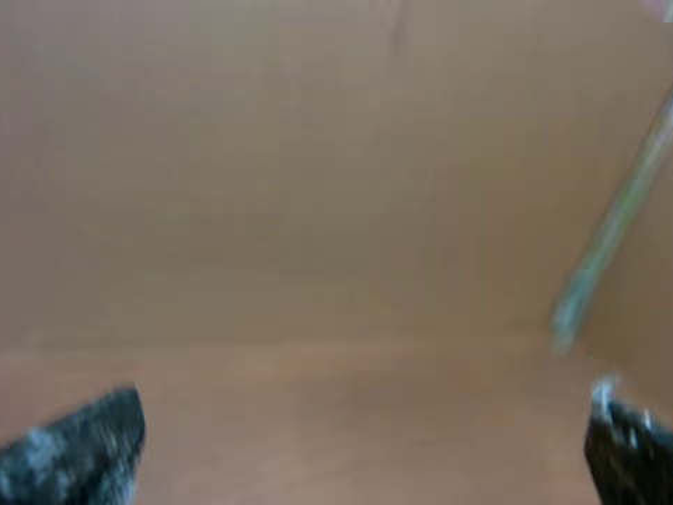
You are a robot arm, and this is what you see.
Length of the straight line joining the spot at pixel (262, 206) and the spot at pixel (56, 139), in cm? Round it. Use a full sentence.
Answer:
The segment joining the spot at pixel (262, 206) and the spot at pixel (56, 139) has a length of 27 cm.
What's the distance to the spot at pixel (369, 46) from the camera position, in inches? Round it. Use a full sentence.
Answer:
From the viewpoint of this photo, the spot at pixel (369, 46) is 25 in away.
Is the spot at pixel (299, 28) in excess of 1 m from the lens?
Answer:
No
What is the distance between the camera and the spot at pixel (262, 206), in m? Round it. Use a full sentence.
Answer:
The spot at pixel (262, 206) lies at roughly 0.70 m from the camera.
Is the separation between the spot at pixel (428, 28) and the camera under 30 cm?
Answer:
No
